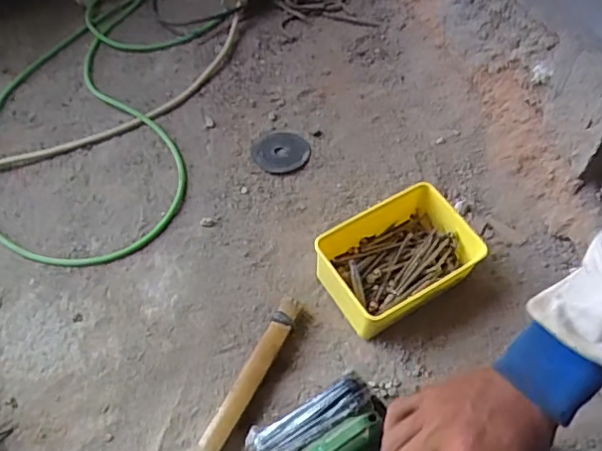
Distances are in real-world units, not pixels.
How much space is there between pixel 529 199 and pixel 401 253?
0.185 meters

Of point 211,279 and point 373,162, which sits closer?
point 211,279

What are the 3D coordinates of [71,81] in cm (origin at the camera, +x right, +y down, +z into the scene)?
(-35.5, -22.2, 86.3)

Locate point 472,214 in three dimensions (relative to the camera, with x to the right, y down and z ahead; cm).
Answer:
(21.5, -1.4, 70.0)

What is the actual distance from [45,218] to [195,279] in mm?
224

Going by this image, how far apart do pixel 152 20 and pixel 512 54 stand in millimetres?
564

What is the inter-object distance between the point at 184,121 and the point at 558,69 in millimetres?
479

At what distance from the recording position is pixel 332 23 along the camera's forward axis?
0.906 meters

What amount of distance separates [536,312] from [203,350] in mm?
346

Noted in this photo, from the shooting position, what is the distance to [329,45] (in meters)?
0.877

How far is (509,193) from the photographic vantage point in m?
0.698

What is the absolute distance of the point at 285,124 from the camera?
0.782 m

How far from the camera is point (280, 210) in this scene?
0.701 m

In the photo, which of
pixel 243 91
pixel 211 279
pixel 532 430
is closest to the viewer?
pixel 532 430

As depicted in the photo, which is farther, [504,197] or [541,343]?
[504,197]

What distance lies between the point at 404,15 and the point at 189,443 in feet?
2.253

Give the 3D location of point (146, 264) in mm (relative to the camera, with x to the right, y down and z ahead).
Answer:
(-185, 47, 668)

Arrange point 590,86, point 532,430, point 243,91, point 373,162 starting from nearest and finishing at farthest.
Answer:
point 532,430 → point 590,86 → point 373,162 → point 243,91

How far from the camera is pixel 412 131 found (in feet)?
2.517

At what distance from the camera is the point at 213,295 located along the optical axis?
0.637 meters

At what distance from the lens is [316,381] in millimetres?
586

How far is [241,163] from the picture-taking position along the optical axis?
746 mm
